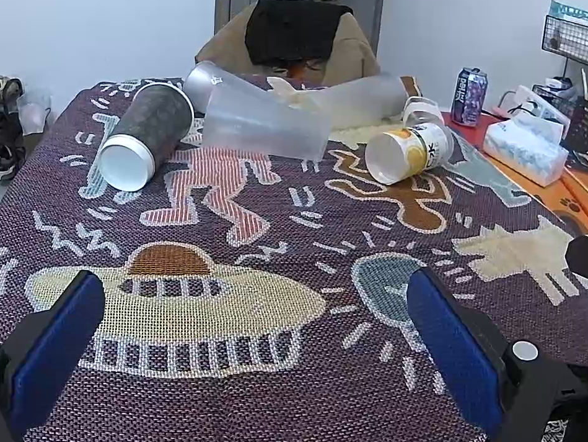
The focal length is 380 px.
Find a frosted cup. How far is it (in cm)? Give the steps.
Location: (245, 119)
Endpoints: (206, 112), (329, 130)
Size in the image = √((329 - 206)² + (130 - 112)²) = 124 px
Physical size ≈ 15.8 cm
Distance from the camera = focal length · physical size / size in the image = 380 · 15.8 / 124 = 48.4 cm
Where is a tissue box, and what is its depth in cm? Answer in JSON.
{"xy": [527, 153], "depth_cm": 50.5}
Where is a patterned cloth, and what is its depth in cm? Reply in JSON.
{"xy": [255, 399], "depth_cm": 20.5}
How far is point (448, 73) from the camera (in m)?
1.429
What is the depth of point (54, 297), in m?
0.253
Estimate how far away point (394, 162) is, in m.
0.439
